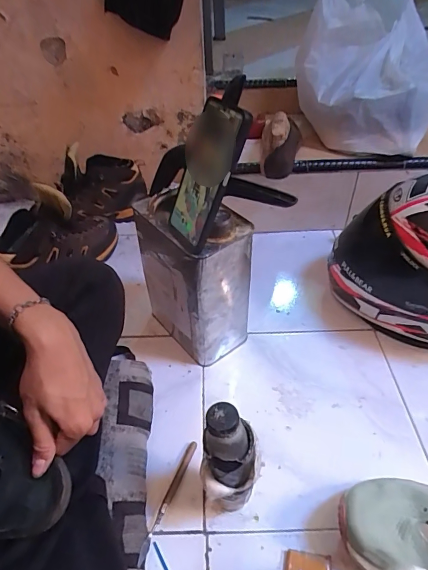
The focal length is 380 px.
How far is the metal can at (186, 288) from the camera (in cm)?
60.2
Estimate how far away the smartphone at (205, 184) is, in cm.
45.0
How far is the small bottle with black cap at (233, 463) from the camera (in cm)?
42.1
